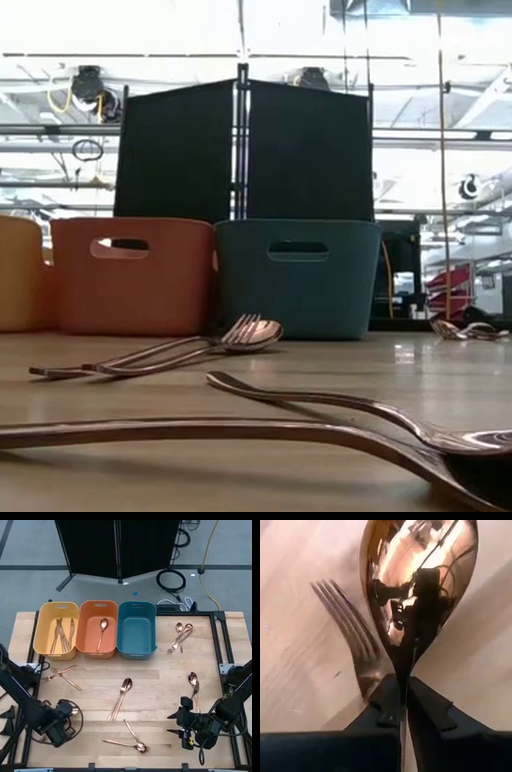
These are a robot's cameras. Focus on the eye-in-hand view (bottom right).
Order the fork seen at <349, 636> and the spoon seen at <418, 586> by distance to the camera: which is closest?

spoon

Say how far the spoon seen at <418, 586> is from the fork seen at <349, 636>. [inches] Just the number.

2.3

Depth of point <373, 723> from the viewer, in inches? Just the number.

2.4

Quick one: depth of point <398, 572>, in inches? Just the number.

3.5

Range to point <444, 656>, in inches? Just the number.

5.4

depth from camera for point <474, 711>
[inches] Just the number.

5.9

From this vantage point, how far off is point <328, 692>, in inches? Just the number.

5.6

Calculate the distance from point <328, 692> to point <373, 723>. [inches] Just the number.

3.5

